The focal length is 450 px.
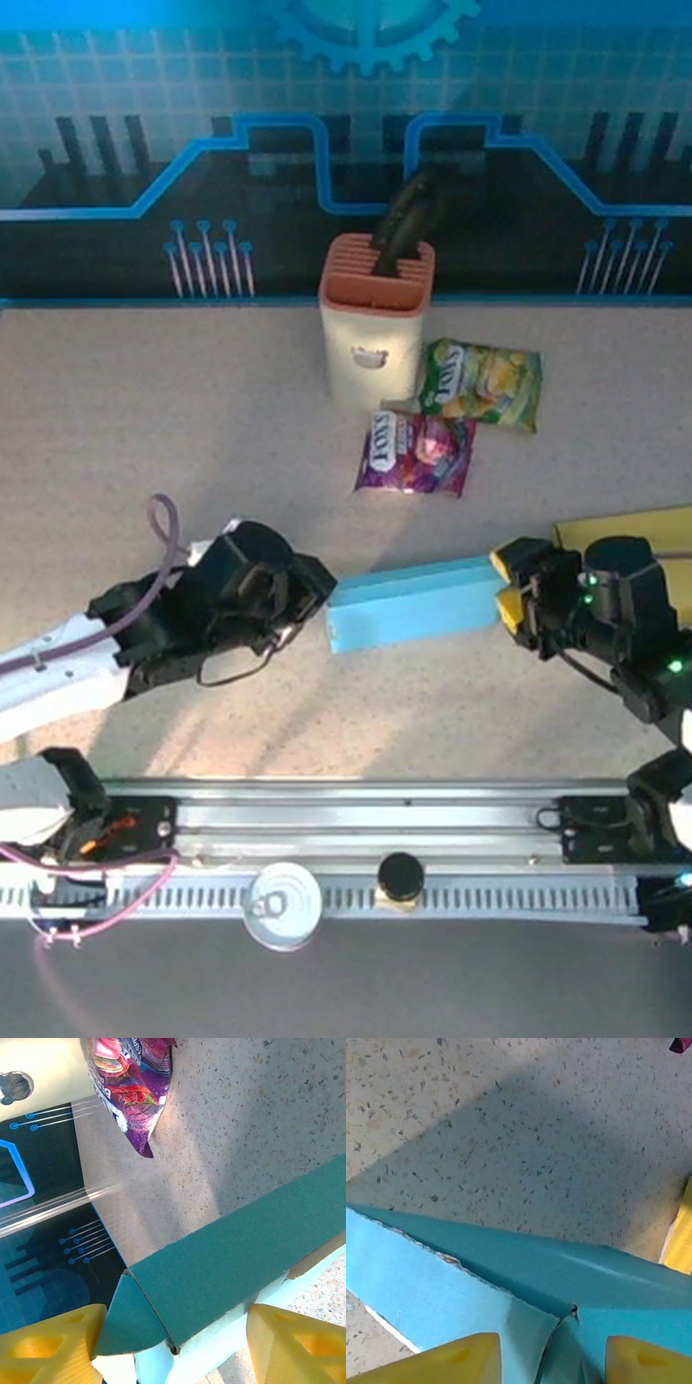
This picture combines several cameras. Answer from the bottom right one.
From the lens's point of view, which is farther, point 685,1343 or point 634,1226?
point 634,1226

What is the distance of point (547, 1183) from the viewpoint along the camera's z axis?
27.4 centimetres

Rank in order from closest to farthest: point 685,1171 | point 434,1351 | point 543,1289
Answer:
point 434,1351 → point 543,1289 → point 685,1171

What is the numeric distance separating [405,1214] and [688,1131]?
27.1cm

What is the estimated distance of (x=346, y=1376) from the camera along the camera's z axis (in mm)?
214

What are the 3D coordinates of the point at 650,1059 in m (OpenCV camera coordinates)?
(0.095, -0.110, 0.314)

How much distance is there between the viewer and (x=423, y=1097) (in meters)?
0.205

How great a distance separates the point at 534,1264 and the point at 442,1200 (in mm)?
88

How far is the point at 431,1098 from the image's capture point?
0.681 feet

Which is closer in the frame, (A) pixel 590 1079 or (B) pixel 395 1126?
(B) pixel 395 1126

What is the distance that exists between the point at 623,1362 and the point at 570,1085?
216mm

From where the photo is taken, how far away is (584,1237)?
31.2 centimetres

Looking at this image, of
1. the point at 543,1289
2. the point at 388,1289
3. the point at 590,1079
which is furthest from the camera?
the point at 590,1079

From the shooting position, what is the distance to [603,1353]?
98 millimetres

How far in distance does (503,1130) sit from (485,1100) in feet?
0.065

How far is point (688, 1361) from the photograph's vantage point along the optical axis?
0.076 metres

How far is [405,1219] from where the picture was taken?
18.8cm

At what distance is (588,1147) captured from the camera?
0.292 m

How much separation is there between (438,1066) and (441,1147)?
3.8 cm

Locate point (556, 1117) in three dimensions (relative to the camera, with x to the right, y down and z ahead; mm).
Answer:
(22, -56, 265)

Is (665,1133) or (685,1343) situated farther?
(665,1133)

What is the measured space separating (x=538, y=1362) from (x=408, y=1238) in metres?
0.067

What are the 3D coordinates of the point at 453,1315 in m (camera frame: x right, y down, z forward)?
(-0.017, 0.028, 0.120)
